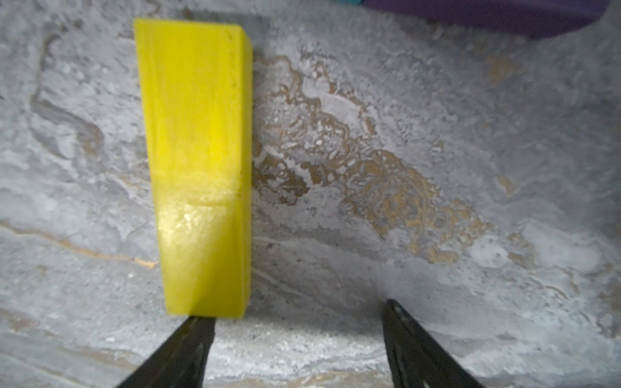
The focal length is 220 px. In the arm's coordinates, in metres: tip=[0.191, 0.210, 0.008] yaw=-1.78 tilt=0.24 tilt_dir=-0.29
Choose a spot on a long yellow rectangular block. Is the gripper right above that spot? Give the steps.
Long yellow rectangular block: pixel (198, 161)
Where the gripper would land: (302, 308)
Error right in the picture ≈ -0.032 m
Error up in the picture ≈ 0.064 m
Picture right, in the arm's axes = (cos(yaw), sin(yaw)) = (cos(-1.78), sin(-1.78)) = (-0.208, -0.978)
Picture up, in the arm's axes = (-sin(yaw), cos(yaw)) = (0.978, -0.208)
Move = error right × picture right + error up × picture up = -0.032 × (-0.208, -0.978) + 0.064 × (0.978, -0.208) = (0.069, 0.018) m
Target = tip + move = (0.191, 0.210) + (0.069, 0.018) = (0.260, 0.228) m
Distance to move = √(0.069² + 0.018²) = 0.071 m
Lined up (within 0.02 m)? 0.071 ≥ 0.02, so no
